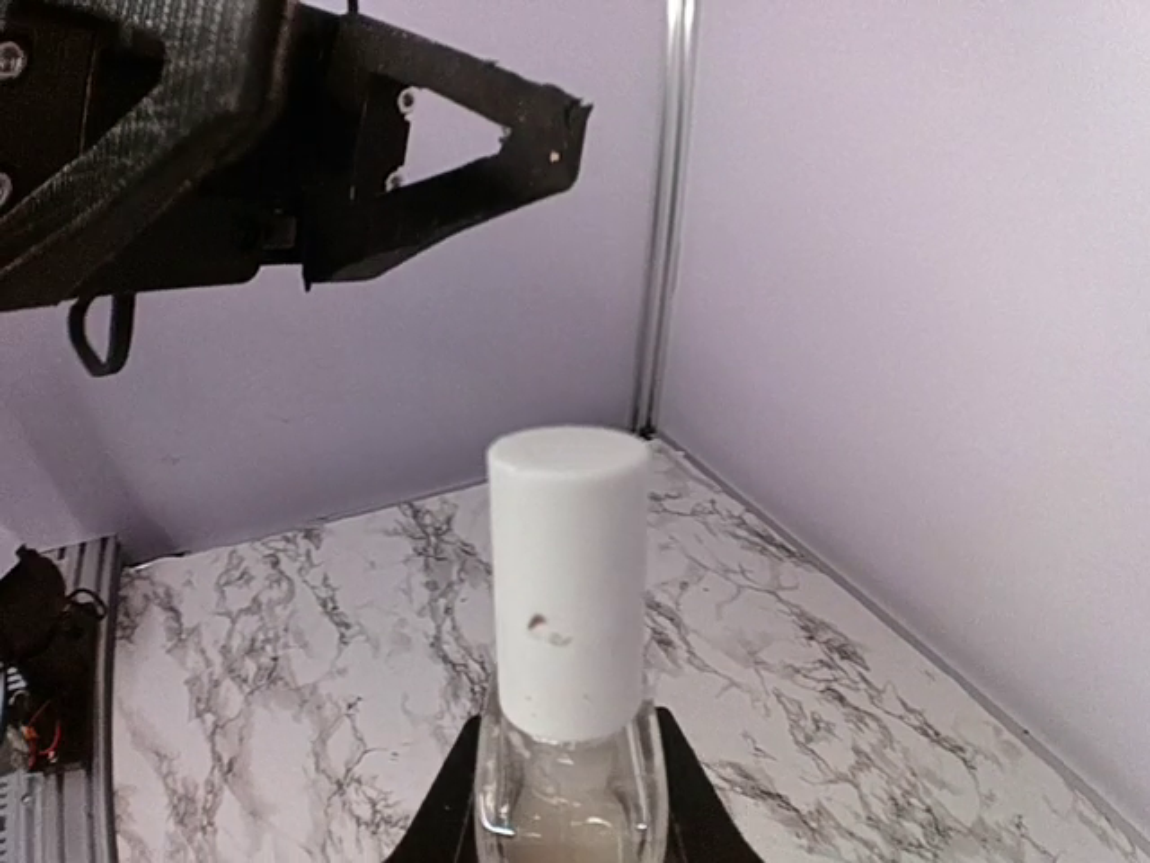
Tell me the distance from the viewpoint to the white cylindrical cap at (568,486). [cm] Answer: 5.4 centimetres.
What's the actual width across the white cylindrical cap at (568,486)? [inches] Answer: 0.6 inches.
